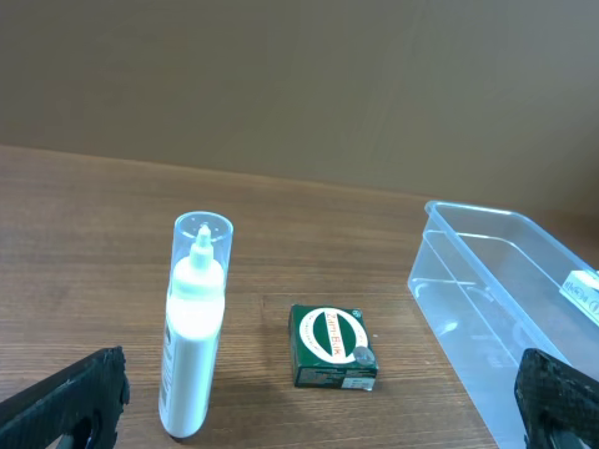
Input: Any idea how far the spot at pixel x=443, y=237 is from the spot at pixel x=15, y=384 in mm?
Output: 342
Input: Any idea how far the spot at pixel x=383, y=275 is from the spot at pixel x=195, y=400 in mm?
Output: 271
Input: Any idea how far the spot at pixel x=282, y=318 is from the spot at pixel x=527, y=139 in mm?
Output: 546
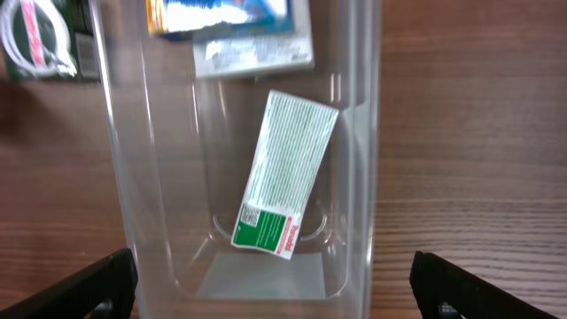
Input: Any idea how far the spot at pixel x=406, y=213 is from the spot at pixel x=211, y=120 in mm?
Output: 182
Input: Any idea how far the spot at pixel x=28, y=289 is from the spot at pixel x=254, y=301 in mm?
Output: 232
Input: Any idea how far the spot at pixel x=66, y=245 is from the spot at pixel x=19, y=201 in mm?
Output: 60
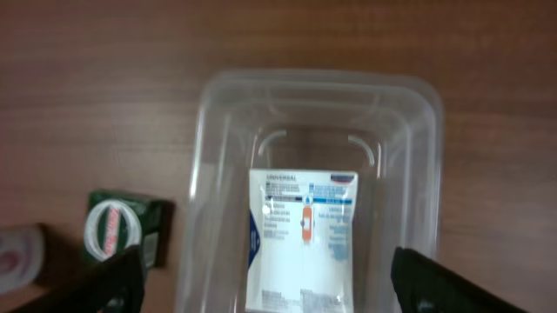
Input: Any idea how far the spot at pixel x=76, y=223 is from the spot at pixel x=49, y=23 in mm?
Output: 225
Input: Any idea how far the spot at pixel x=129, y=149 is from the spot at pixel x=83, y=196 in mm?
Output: 68
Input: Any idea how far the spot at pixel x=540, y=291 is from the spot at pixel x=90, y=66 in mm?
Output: 454
